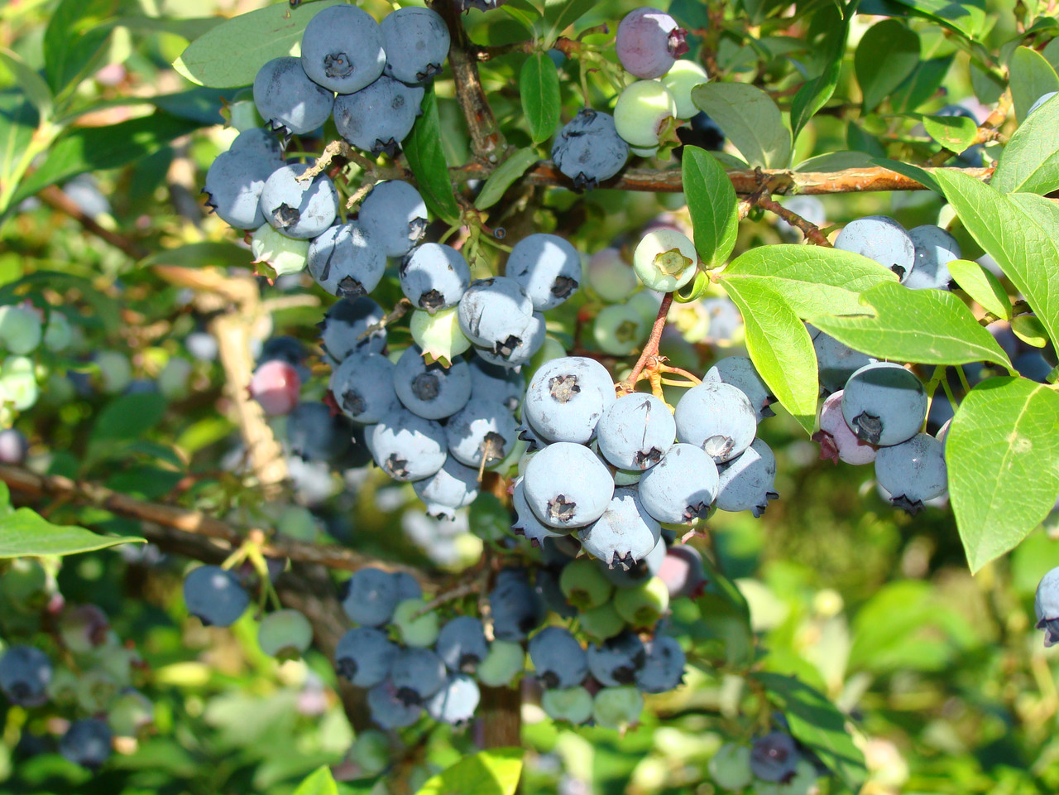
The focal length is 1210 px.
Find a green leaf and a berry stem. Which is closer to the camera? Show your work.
Green leaf: at (915, 328), depth ≈ 18.8 cm
Berry stem: at (647, 347), depth ≈ 21.5 cm
Compare the depths: 18.8 < 21.5
Closer to the camera: green leaf
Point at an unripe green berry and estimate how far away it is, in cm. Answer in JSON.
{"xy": [643, 113], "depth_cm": 24.6}
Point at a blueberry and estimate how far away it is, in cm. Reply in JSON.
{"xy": [567, 398], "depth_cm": 20.5}
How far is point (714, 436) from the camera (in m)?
0.205
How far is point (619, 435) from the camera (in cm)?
20.1
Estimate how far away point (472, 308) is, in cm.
22.4
